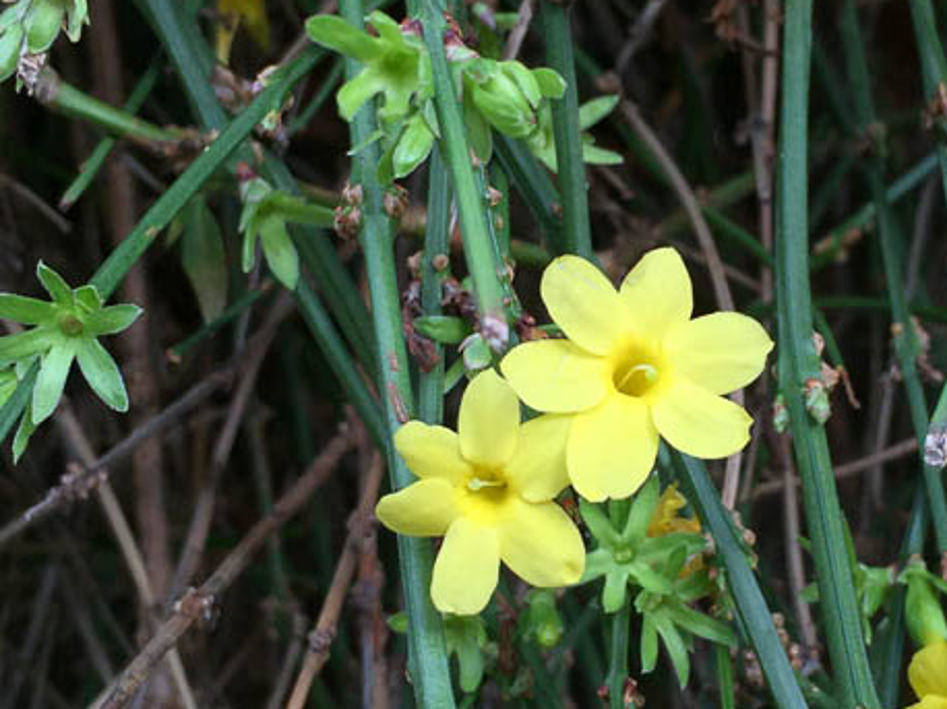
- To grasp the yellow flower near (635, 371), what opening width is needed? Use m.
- Roughly 0.029 metres.
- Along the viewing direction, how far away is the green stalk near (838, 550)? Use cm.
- Roughly 28.0 centimetres.
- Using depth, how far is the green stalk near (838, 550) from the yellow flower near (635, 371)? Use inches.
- Roughly 1.2 inches.
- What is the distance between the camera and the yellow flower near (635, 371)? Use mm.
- Roughly 274 millimetres.
